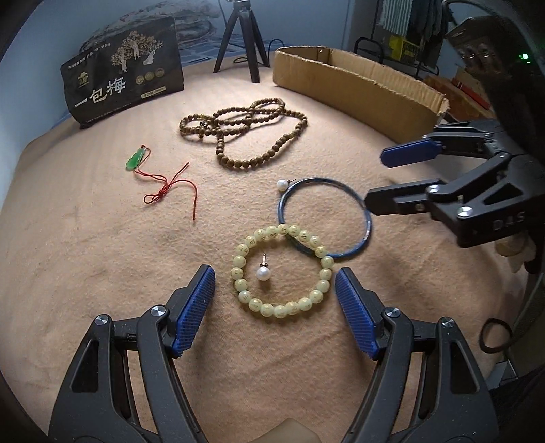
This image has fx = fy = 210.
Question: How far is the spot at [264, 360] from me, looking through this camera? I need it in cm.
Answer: Roughly 9.3 cm.

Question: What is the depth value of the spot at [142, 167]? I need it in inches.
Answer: Roughly 6.9 in.

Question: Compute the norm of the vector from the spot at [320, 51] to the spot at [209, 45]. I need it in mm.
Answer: Roughly 743 mm.

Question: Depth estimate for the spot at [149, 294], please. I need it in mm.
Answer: Roughly 109 mm.

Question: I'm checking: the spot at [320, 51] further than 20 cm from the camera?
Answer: Yep.

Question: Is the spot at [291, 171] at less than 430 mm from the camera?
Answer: Yep.

